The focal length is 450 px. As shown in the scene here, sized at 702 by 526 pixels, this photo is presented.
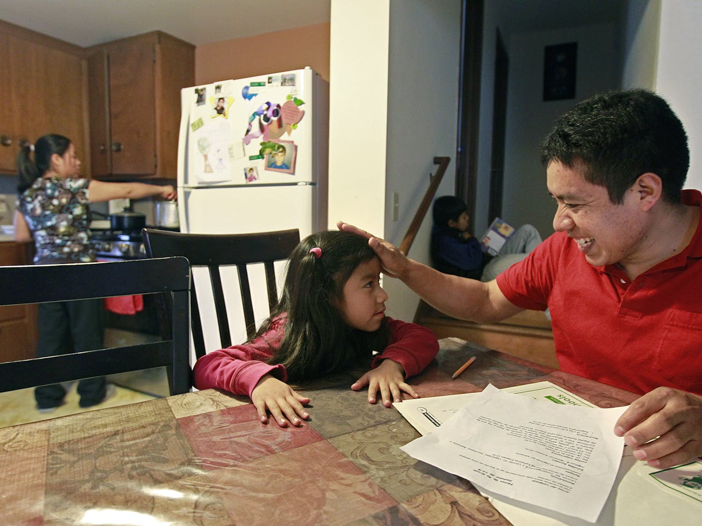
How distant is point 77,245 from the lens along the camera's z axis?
2.51m

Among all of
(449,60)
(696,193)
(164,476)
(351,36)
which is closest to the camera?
(164,476)

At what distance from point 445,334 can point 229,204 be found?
1.34 meters

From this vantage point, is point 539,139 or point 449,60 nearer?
point 449,60

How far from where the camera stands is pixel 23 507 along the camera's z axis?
464 millimetres

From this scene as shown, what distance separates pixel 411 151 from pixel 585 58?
361cm

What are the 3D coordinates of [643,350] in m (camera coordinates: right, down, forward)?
(0.58, 0.17, 0.88)

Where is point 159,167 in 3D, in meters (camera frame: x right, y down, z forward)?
(-1.41, -0.70, 3.39)

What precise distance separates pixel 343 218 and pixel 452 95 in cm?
147

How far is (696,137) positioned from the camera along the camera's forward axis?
65.3 inches

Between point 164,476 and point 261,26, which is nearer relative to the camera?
point 164,476

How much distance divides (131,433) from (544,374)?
732mm

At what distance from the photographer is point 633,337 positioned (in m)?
0.90

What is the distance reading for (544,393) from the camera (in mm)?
781

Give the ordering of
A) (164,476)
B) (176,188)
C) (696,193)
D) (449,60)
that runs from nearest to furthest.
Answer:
(164,476) → (696,193) → (449,60) → (176,188)

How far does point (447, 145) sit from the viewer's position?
295 centimetres

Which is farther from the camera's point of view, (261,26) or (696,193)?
(261,26)

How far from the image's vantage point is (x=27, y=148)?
2473mm

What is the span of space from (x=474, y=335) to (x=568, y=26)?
13.1 ft

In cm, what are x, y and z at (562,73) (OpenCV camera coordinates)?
(224, -201, 476)

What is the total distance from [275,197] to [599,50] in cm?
420

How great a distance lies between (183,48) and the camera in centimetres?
355

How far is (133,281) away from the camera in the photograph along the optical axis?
2.62 ft
